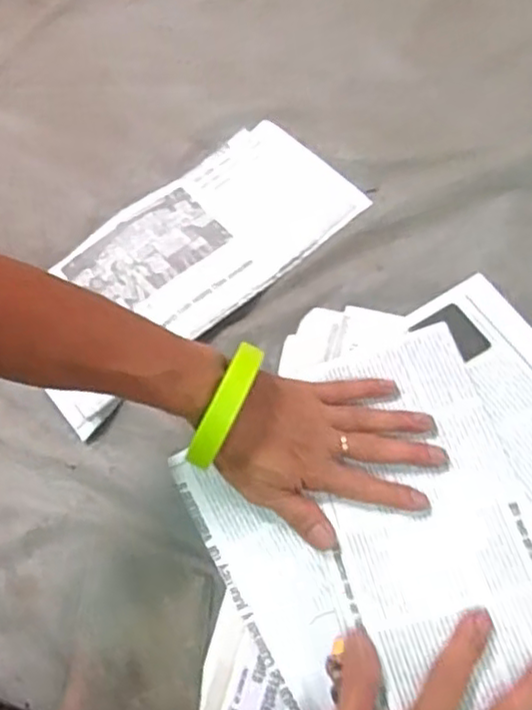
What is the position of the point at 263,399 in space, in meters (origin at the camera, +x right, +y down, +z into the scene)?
(-0.005, 0.028, 0.490)

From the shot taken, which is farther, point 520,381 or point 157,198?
point 157,198

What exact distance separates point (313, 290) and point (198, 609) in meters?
0.272

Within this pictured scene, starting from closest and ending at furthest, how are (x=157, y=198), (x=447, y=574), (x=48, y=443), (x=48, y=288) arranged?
1. (x=48, y=288)
2. (x=447, y=574)
3. (x=48, y=443)
4. (x=157, y=198)

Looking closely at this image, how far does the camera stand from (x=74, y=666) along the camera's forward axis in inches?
19.99

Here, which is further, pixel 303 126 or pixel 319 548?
pixel 303 126

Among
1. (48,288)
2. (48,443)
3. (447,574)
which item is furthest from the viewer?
(48,443)

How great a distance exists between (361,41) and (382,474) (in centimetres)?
49.2

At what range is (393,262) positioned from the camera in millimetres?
591

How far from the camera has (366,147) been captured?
25.08 inches

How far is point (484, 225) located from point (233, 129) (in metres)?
0.270

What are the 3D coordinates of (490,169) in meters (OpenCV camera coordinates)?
(0.198, -0.170, 0.608)

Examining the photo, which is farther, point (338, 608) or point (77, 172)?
point (77, 172)

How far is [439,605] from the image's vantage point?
0.472 m

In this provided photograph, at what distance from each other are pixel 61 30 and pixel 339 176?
46.1cm

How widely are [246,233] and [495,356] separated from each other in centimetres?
24.1

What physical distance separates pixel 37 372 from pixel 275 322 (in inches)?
9.31

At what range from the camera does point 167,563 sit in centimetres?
53.0

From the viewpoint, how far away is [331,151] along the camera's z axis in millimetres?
647

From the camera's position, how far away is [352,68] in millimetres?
707

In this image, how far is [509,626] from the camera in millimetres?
462

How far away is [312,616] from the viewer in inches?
18.94

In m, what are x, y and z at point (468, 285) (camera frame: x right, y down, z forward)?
(0.157, -0.059, 0.549)
